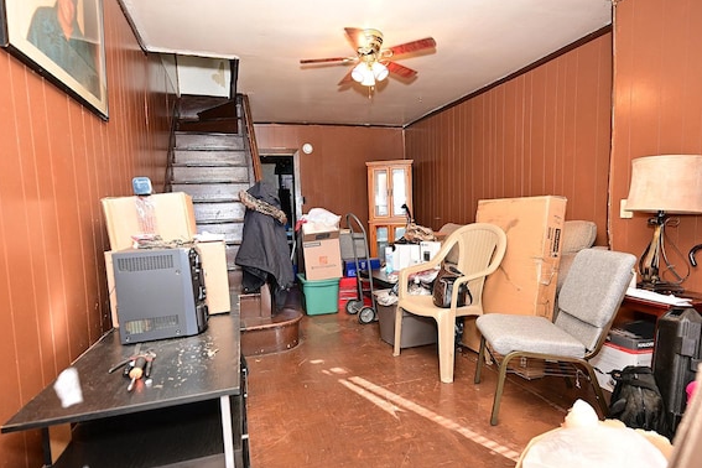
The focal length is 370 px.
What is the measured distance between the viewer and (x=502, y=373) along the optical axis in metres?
2.03

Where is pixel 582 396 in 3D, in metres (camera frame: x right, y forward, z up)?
(1.50, 2.38, -1.06)

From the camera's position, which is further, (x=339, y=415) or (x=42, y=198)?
(x=339, y=415)

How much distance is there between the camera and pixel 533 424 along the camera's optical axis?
207 centimetres

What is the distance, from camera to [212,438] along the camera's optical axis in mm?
1196

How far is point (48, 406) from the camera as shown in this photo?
95 cm

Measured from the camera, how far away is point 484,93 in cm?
450

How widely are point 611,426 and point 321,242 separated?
3482mm

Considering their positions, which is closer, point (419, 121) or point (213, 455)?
point (213, 455)

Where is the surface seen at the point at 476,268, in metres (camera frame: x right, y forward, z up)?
(1.00, 2.95, -0.27)

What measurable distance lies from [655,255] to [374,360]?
2.06 metres

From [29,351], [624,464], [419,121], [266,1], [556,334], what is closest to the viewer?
[624,464]

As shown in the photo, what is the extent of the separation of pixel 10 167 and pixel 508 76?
4.34 metres

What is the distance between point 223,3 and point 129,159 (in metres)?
1.26

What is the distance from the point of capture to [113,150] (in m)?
2.13

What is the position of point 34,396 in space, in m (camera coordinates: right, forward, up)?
(-0.98, 1.10, -0.50)

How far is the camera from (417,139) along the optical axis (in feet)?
20.5

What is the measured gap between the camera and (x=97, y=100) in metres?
1.82

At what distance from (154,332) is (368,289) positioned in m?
3.39

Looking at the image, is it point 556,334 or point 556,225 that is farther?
point 556,225

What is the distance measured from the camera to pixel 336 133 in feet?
20.8

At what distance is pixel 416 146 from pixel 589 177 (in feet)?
11.1

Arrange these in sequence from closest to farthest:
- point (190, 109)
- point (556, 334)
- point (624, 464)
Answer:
1. point (624, 464)
2. point (556, 334)
3. point (190, 109)
